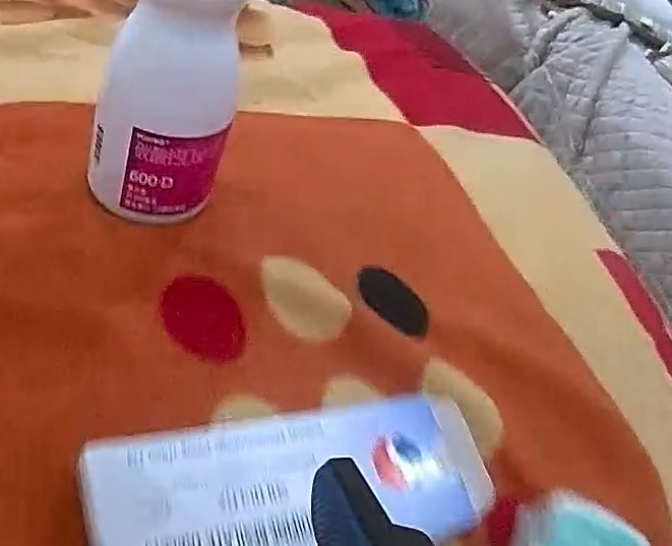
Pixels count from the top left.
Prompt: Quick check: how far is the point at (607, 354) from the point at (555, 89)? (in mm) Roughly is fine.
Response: 915

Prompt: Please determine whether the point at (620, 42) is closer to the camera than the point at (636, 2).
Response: Yes

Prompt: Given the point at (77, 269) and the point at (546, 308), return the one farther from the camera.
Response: point at (546, 308)

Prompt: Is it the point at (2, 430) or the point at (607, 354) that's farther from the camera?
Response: point at (607, 354)

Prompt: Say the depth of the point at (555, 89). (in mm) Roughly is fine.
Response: 1076

